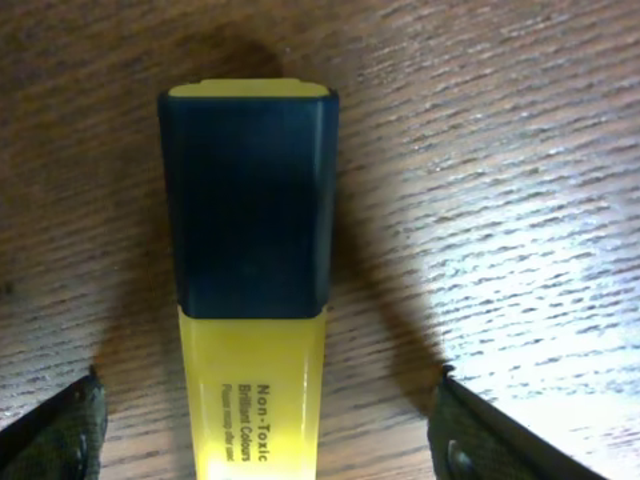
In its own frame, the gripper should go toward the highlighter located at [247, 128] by 2 mm to the left and 60 mm up.
